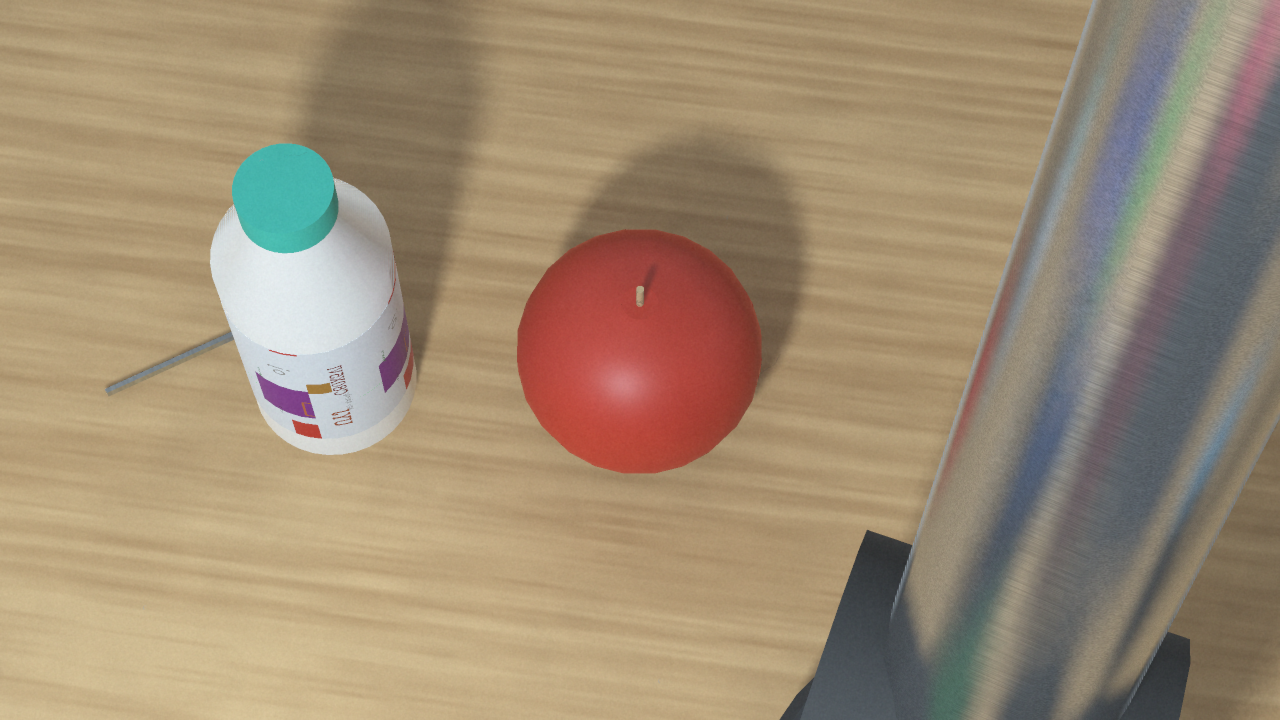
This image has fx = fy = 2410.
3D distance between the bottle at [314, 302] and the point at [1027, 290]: 30 centimetres.
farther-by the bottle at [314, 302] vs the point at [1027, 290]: 24 centimetres.
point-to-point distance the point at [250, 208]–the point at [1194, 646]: 34 centimetres.
